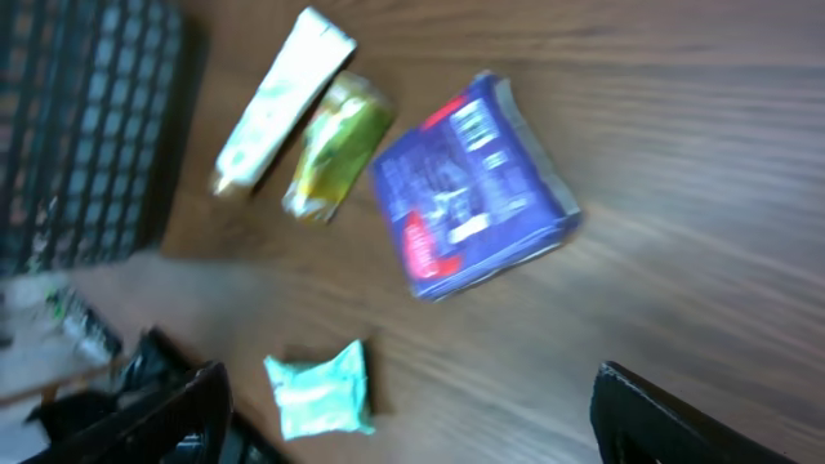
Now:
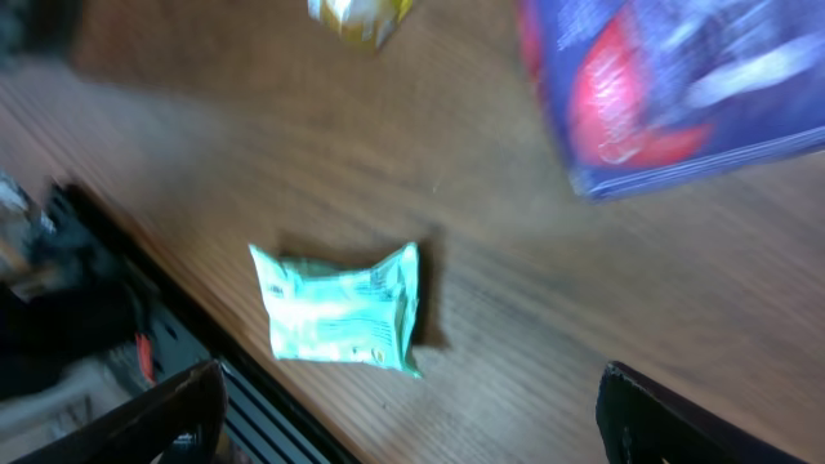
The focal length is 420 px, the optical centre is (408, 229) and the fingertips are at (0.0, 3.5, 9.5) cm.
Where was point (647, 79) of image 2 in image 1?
[430, 233]
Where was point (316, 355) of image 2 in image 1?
[309, 429]
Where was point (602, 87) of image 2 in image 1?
[414, 239]
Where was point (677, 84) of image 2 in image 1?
[442, 234]
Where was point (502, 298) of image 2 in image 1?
[418, 370]
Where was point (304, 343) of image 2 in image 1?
[301, 422]
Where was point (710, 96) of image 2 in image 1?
[456, 239]
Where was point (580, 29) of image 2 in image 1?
[399, 212]
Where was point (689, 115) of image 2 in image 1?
[451, 249]
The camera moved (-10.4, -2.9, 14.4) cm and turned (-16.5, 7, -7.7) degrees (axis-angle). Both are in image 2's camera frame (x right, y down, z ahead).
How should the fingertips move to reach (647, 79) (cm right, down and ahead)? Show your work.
Same point in image 1: (430, 233)
Lens distortion: small
Without the rotation = (430, 233) rotated by (16.5, -7, 7.7) degrees = (386, 109)
Disparity in x = 386 - 647 = -261 px
Pixels from centre = 386 - 408 = -22 px
Depth = (focal length * move right - pixels from centre * move ahead) / disparity = (420 * (-10.4) - (-22) * 14.4) / (-261) = (-4368 - (-316.8)) / (-261) = -4051.2 / (-261) = 15.5 cm
Right of the camera = (x - centre x) * depth / focal length = (647 - 408) * 15.5 / 420 = 8.8 cm
Down from the camera = (y - centre y) * depth / focal length = (79 - 229) * 15.5 / 420 = -5.5 cm
Offset = (right, down, depth) - fingertips = (8.8, -5.5, 15.5) - (0.0, 3.5, 9.5) = (8.8, -9.0, 6.0) cm
Between the fingers? no
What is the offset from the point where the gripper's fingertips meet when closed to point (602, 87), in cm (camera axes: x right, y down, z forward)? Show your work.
Same point in image 1: (414, 239)
Lens distortion: small
Without the rotation = (414, 239) rotated by (16.5, -7, 7.7) degrees = (369, 112)
Disparity in x = 369 - 602 = -233 px
Pixels from centre = 369 - 408 = -39 px
Depth = (focal length * move right - pixels from centre * move ahead) / disparity = (420 * (-10.4) - (-39) * 14.4) / (-233) = (-4368 - (-561.6)) / (-233) = -3806.4 / (-233) = 16.3 cm
Right of the camera = (x - centre x) * depth / focal length = (602 - 408) * 16.3 / 420 = 7.5 cm
Down from the camera = (y - centre y) * depth / focal length = (87 - 229) * 16.3 / 420 = -5.5 cm
Offset = (right, down, depth) - fingertips = (7.5, -5.5, 16.3) - (0.0, 3.5, 9.5) = (7.5, -9.0, 6.8) cm
Between the fingers? no
